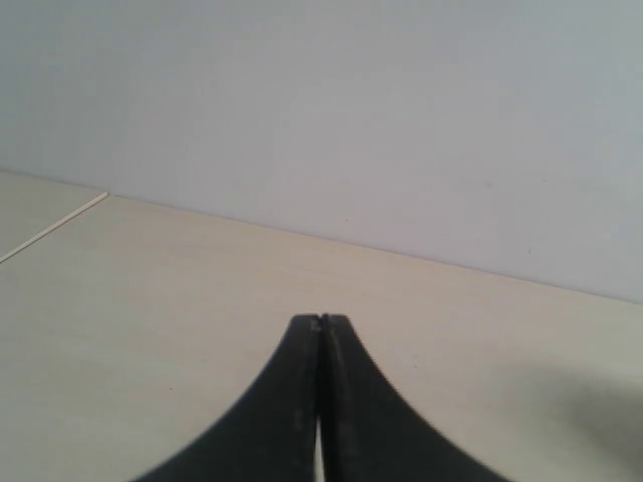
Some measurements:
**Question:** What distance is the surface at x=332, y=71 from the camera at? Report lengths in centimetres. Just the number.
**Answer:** 59.0

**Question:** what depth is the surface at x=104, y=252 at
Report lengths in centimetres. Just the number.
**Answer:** 57.0

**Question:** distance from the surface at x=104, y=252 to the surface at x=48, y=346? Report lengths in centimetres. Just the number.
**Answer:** 16.9

